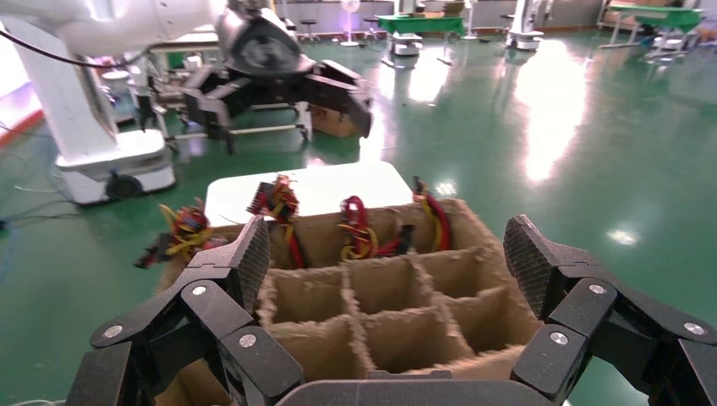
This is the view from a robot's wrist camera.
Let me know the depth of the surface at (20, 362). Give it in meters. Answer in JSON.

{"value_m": 1.40}

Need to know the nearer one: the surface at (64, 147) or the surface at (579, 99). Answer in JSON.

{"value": "surface at (64, 147)"}

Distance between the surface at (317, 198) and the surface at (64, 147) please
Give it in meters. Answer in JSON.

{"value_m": 1.88}

